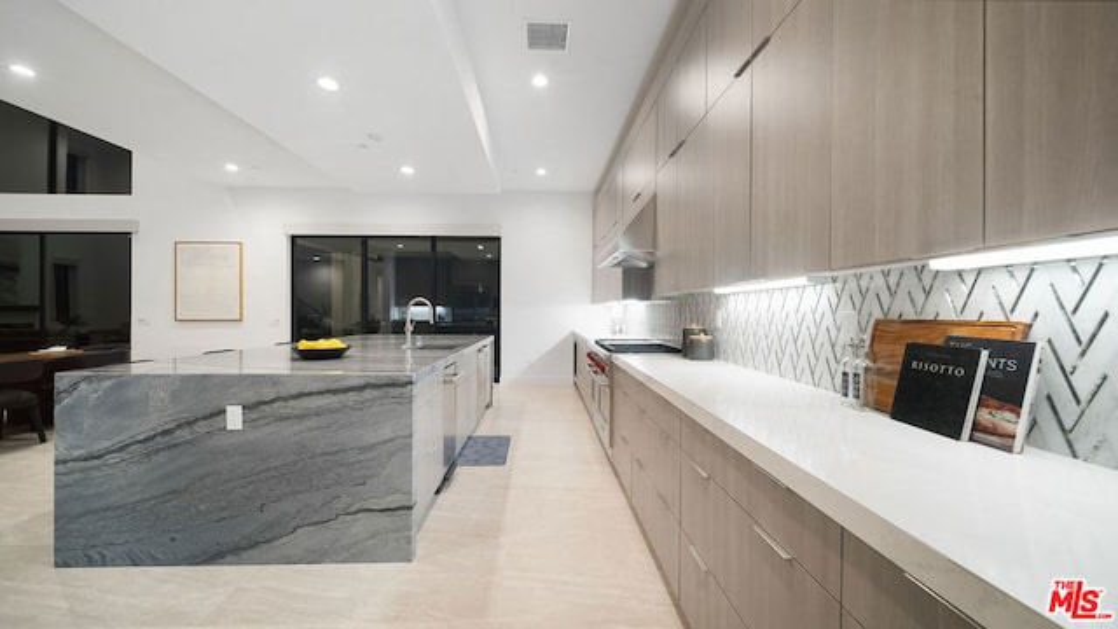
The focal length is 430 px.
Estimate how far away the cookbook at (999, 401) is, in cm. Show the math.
Opposite edges: (994, 338), (994, 448)
True span ~ 25.1 cm
Apparent span = 448 - 338 = 110 px
Distance from the camera = focal length * true span / apparent span = 430 * 25.1 / 110 = 98.1 cm
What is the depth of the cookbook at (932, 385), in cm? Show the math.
Opposite edges: (950, 345), (930, 432)
True span ~ 23.2 cm
Apparent span = sqrt((950 - 930)**2 + (432 - 345)**2) = 89 px
Distance from the camera = focal length * true span / apparent span = 430 * 23.2 / 89 = 112.1 cm
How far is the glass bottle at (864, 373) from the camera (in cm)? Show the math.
Opposite edges: (864, 337), (870, 409)
True span ~ 23.4 cm
Apparent span = sqrt((870 - 864)**2 + (409 - 337)**2) = 72 px
Distance from the camera = focal length * true span / apparent span = 430 * 23.4 / 72 = 139.8 cm
